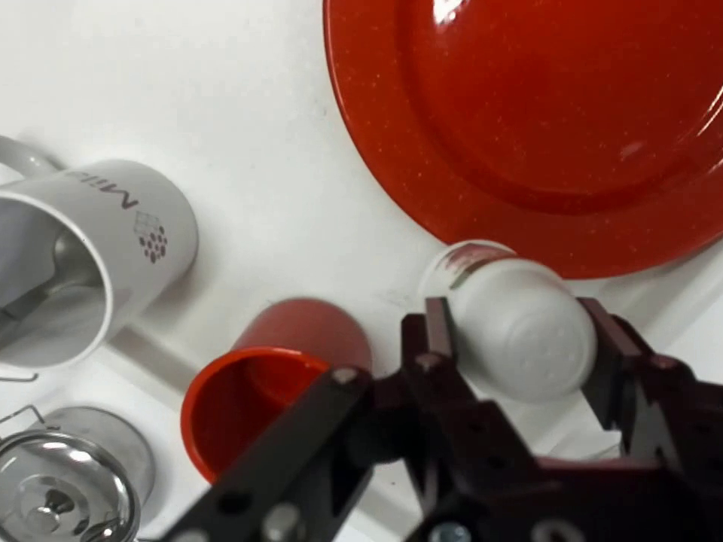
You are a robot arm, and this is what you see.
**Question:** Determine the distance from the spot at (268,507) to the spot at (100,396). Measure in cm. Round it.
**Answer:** The spot at (268,507) and the spot at (100,396) sit about 32 centimeters from each other.

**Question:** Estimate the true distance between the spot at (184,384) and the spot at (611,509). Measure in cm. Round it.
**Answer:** The actual distance between the spot at (184,384) and the spot at (611,509) is close to 29 centimeters.

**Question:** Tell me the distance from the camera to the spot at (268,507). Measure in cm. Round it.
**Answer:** The image puts the spot at (268,507) at a depth of 9 centimeters.

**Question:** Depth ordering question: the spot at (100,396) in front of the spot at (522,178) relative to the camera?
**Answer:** No.

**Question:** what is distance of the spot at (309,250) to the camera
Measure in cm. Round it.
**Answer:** The camera sees the spot at (309,250) at a depth of 32 centimeters.

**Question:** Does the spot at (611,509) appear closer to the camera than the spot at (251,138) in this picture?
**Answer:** Yes.

